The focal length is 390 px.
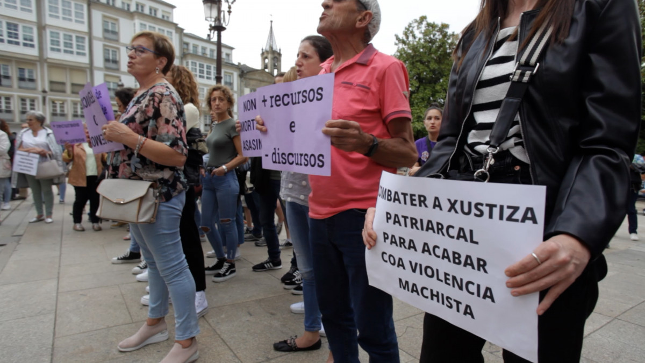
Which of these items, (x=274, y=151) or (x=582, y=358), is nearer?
(x=274, y=151)

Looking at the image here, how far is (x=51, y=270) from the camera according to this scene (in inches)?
180

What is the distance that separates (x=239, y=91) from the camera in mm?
60812

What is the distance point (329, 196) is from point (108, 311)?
2656mm

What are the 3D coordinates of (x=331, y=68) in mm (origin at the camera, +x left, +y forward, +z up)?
(-49, 2115, 621)

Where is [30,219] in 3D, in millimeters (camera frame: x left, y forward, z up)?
(6033, 7996, -778)

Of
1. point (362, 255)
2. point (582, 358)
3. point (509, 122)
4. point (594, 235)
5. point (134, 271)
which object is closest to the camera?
point (594, 235)

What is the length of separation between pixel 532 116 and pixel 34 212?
10677 millimetres

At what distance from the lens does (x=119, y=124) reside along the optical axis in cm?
229

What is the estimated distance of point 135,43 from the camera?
261cm

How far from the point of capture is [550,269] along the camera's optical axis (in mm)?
876

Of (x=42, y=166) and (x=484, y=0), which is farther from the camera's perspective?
(x=42, y=166)

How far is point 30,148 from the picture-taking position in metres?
7.33

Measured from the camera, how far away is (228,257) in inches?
176

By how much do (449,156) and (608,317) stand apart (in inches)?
126

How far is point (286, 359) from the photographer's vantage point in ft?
8.56

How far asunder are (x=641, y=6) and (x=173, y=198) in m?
17.3

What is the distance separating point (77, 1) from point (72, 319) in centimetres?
4846

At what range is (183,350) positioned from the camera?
8.24 ft

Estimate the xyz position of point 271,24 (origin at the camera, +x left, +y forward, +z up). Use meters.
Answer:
(8.03, 60.44, 24.54)

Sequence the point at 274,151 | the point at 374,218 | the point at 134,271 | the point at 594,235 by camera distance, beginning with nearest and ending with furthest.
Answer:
the point at 594,235 < the point at 374,218 < the point at 274,151 < the point at 134,271

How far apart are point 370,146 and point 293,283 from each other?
2702mm

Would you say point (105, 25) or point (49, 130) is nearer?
point (49, 130)
